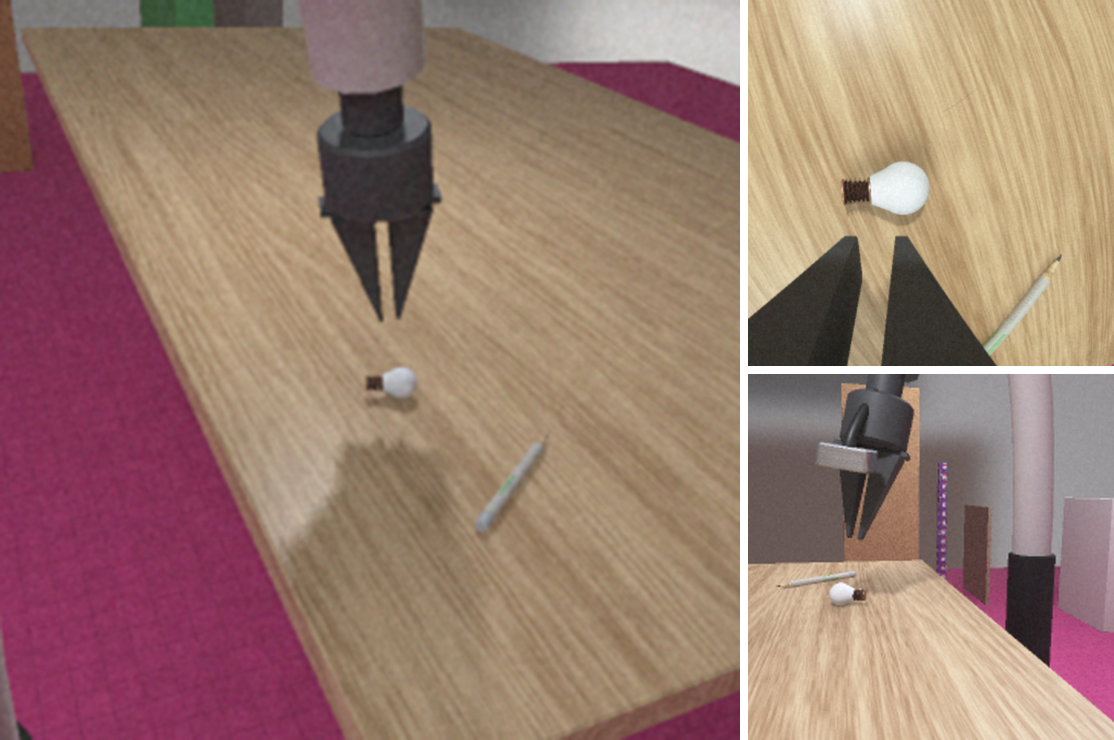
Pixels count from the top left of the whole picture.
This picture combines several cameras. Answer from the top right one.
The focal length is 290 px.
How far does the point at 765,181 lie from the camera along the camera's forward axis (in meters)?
0.14

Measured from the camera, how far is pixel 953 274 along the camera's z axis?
18.0cm

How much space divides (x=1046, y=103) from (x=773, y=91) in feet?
0.53

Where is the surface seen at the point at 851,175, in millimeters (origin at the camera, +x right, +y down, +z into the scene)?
(-43, -3, 152)

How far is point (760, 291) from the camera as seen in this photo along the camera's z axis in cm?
15.3

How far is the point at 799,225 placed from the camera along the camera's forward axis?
15.1cm

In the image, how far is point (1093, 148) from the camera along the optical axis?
7.45 inches

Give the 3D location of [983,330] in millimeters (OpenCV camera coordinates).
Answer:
(40, 110, 198)

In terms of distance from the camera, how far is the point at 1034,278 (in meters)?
0.20

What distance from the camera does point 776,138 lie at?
138mm

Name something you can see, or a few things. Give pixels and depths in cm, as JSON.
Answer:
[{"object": "pen", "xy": [1020, 308], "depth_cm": 19.2}, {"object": "bulb", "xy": [891, 188], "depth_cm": 13.4}]

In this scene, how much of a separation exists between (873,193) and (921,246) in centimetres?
5.2

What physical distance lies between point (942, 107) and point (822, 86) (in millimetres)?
66

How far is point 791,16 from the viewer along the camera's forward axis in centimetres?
12.6
